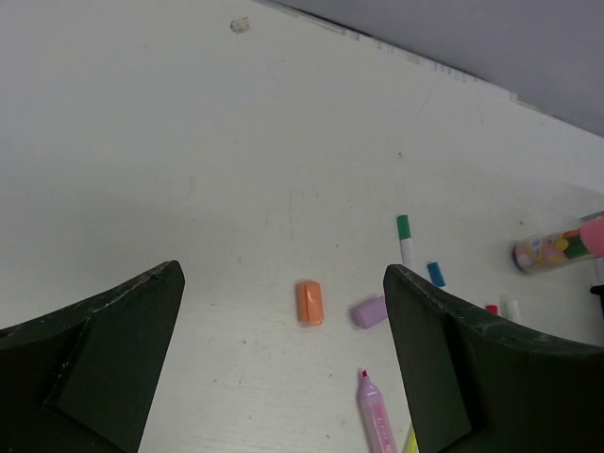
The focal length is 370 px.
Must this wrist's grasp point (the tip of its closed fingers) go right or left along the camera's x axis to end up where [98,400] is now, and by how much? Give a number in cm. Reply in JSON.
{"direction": "left", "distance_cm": 4.3}

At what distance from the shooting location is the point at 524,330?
81 mm

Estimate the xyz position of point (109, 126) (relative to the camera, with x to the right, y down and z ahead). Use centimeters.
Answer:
(-19.2, -10.6, 37.9)

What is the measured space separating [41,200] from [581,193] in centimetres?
73.6

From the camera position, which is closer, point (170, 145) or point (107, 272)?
point (107, 272)

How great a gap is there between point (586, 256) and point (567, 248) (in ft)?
0.063

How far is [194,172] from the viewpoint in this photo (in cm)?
39.3

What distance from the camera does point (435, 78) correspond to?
0.559 meters

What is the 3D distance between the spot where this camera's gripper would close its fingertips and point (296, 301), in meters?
0.244

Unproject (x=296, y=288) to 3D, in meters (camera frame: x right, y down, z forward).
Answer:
(0.002, 0.061, 0.390)

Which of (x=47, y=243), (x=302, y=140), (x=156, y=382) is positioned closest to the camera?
(x=156, y=382)

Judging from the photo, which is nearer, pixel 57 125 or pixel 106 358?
pixel 106 358

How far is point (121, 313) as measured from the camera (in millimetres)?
100

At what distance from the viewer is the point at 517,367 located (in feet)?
0.198

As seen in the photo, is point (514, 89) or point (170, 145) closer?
point (170, 145)

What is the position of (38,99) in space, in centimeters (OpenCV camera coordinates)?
(-25.6, -13.0, 36.5)

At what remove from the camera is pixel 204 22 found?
1.497 ft

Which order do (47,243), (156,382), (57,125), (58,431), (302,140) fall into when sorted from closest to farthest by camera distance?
(58,431), (156,382), (47,243), (57,125), (302,140)

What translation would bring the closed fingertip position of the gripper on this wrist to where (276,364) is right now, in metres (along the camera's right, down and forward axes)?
(-0.013, 0.115, 0.211)

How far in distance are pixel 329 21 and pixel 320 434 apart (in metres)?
0.550

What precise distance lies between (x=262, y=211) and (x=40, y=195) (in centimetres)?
21.2

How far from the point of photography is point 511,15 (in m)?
0.510

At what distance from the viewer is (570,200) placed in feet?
1.875

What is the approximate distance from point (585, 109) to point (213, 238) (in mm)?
690

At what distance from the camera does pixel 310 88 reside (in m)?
0.477

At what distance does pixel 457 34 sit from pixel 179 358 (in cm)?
57.6

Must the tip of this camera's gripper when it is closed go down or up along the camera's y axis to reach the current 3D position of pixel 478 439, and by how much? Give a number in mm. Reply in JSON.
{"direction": "down", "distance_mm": 27}
